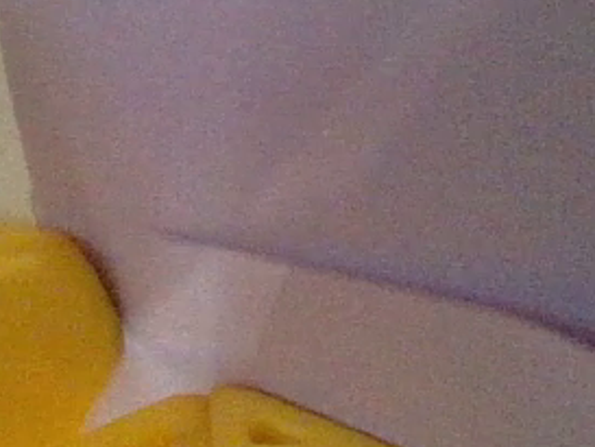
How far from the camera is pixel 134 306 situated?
0.337 ft

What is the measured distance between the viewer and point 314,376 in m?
0.086

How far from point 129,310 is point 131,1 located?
38 millimetres

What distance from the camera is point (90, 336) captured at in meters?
0.100

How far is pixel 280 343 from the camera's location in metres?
0.088

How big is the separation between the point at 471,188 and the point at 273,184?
20 millimetres

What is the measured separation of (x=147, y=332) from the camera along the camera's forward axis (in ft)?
0.337

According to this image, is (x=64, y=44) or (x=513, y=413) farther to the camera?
(x=64, y=44)

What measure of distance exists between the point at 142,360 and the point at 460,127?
55 mm

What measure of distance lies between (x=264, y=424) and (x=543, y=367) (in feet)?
0.092

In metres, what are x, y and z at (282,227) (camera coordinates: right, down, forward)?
(-0.002, 0.000, 0.082)

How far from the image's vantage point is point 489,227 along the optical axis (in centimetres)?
6.8

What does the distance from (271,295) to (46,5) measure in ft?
0.139

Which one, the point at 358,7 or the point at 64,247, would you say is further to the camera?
the point at 64,247

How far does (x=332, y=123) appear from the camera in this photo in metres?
0.074

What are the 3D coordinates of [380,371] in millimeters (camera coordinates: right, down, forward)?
(7, 13, 80)

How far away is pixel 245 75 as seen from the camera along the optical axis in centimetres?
7.9

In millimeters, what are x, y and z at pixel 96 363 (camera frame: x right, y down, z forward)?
(-24, 16, 101)

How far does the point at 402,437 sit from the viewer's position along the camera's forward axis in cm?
8.1

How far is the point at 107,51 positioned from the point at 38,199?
28 mm
